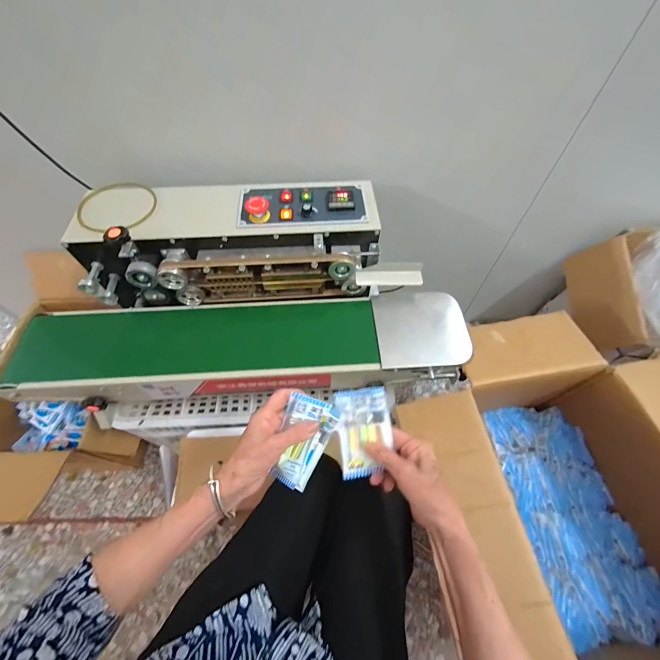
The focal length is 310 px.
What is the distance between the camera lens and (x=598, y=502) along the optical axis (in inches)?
22.79

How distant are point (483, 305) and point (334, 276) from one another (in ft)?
2.158

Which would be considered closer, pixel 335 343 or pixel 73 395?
pixel 73 395

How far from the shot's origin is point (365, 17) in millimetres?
556

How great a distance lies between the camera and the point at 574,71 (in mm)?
553

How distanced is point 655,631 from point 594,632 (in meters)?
0.083

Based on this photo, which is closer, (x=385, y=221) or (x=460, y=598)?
(x=460, y=598)

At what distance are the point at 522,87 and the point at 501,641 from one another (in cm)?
82.9

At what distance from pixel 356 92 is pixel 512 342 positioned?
22.20 inches

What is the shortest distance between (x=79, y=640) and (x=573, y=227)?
1063 mm

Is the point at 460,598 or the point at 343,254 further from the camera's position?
the point at 343,254

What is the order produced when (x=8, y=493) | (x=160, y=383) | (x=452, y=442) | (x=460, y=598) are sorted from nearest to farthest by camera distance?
(x=460, y=598)
(x=452, y=442)
(x=160, y=383)
(x=8, y=493)

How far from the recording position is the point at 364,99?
2.073 ft

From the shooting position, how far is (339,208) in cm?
56.6

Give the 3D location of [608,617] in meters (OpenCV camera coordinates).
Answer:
(0.448, 0.464, 0.507)

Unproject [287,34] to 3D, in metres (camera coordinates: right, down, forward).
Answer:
(-0.069, -0.484, 0.517)

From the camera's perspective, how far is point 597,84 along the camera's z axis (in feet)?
1.755

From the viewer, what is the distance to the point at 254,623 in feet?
1.205

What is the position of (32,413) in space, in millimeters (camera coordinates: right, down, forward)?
(-654, 183, 692)

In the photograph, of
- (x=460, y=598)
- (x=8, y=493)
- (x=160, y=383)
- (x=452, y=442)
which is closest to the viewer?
(x=460, y=598)

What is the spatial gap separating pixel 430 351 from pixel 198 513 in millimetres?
410

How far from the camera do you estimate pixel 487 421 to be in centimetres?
67.2

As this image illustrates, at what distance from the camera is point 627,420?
0.545m
